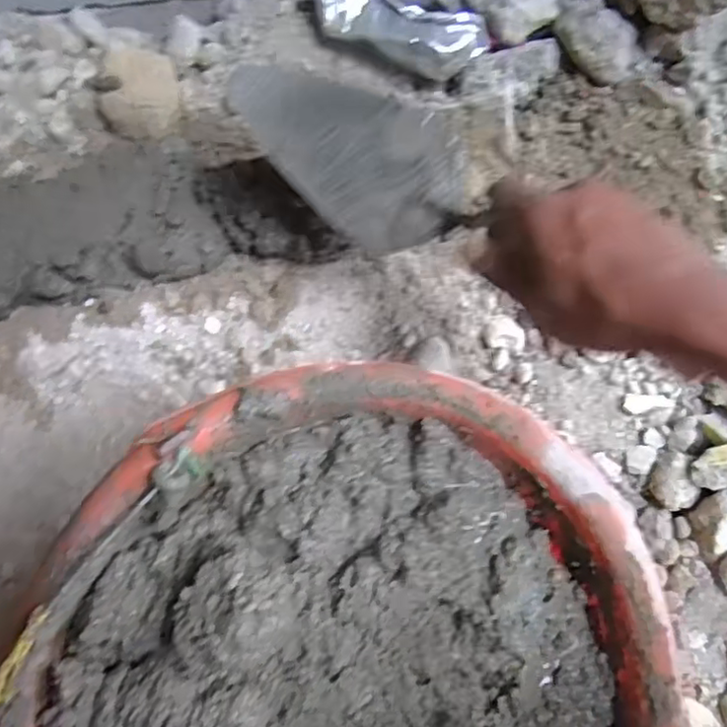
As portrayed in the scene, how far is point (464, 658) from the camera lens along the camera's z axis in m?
0.28

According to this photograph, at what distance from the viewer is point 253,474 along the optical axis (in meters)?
0.30

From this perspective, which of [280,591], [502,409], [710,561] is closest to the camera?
[280,591]

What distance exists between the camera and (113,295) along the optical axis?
47.7cm

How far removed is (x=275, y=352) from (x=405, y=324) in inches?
4.00

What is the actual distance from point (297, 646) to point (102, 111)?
426 millimetres

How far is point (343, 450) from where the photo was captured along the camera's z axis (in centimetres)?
31.0

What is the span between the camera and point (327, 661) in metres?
0.29

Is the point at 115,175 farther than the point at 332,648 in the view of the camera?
Yes

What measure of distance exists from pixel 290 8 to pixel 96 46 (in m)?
0.16

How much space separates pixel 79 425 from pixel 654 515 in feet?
1.45

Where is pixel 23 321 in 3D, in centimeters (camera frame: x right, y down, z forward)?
(-25.8, -3.2, 48.1)

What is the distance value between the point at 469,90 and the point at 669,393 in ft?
0.96

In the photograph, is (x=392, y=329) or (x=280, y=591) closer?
(x=280, y=591)

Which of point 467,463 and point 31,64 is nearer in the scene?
point 467,463

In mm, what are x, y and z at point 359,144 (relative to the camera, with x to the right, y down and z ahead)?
(-2, -139, 398)

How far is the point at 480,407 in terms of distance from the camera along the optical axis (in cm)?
31.2

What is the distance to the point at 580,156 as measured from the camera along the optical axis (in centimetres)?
52.3

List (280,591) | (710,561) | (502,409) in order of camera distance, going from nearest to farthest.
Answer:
1. (280,591)
2. (502,409)
3. (710,561)

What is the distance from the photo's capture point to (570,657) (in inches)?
11.72

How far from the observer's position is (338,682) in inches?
11.24

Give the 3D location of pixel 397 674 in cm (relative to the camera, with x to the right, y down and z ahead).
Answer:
(1.5, 13.7, 28.5)

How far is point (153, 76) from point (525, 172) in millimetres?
308
